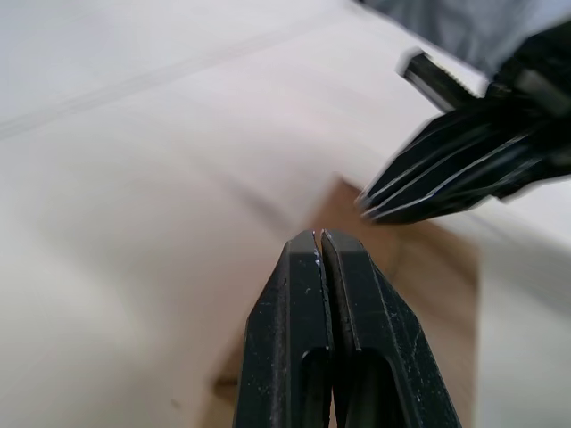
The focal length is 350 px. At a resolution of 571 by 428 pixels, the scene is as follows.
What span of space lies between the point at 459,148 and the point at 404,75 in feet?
0.270

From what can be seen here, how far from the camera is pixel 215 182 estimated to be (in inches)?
7.71

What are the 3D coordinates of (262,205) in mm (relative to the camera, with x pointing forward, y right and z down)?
(194, -13, -4)

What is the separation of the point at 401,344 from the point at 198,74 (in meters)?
0.256

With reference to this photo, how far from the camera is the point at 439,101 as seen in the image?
161mm

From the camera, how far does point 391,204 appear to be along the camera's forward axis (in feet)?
0.360

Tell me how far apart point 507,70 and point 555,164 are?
37 millimetres

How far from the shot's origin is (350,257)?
0.073 meters

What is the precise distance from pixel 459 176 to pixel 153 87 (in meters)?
0.206

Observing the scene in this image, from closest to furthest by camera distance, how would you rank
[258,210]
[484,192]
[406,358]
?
[406,358], [484,192], [258,210]

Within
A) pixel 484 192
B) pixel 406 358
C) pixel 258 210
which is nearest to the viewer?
pixel 406 358

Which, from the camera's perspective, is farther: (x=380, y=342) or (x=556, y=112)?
(x=556, y=112)

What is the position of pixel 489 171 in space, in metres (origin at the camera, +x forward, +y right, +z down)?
(0.110, 0.064, -0.013)

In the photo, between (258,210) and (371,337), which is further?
(258,210)

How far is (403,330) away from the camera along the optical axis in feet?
0.199

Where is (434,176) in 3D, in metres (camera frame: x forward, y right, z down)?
(0.111, 0.047, -0.012)

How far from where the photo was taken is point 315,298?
65 mm

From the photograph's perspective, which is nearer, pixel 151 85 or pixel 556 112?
pixel 556 112

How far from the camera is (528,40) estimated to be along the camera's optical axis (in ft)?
0.384

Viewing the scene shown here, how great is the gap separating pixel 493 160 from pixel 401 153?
0.093 feet

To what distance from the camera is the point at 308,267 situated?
0.236ft

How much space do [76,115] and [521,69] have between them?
0.218m

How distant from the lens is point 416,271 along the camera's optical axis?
150 millimetres
